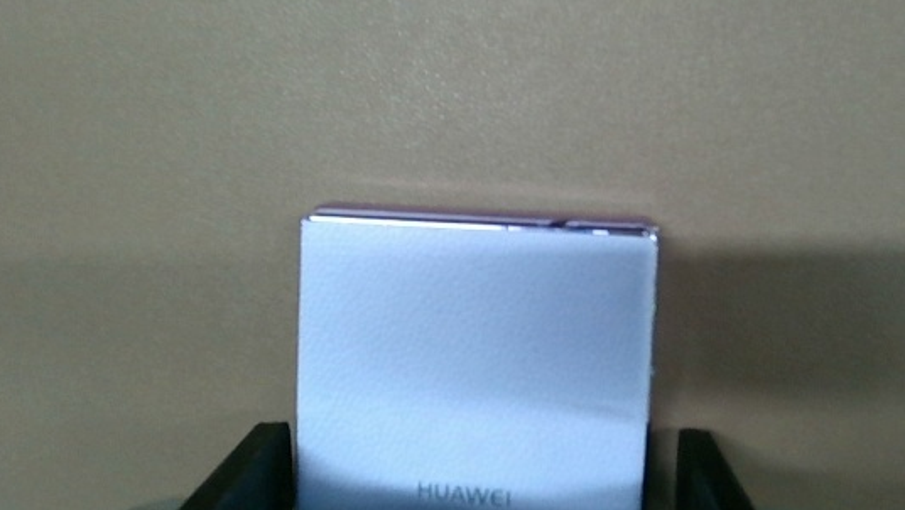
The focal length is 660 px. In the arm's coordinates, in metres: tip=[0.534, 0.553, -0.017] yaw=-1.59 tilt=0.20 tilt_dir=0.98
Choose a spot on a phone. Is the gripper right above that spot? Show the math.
Phone: at (473, 380)
Going straight down, the gripper lands at: (489, 443)
Gap right in the image ≈ 0.004 m
Gap up in the image ≈ 0.024 m
Image right, in the arm's axes = (cos(yaw), sin(yaw)) = (cos(-1.59), sin(-1.59)) = (-0.019, -1.000)
Image up, in the arm's axes = (-sin(yaw), cos(yaw)) = (1.000, -0.019)
Move = gap right × image right + gap up × image up = 0.004 × (-0.019, -1.000) + 0.024 × (1.000, -0.019) = (0.024, -0.004) m
Target = tip + move = (0.534, 0.553) + (0.024, -0.004) = (0.558, 0.549) m
Length of the move = √(0.024² + (-0.004)²) = 0.024 m
Lined up (within 0.02 m)? 0.024 ≥ 0.02, so no
